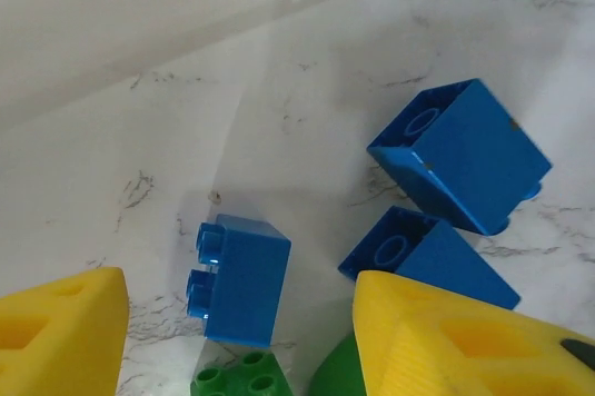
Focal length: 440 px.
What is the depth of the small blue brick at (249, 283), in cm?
13.4
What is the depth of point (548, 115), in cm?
17.0
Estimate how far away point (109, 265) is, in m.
0.15
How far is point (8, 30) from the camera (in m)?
0.14
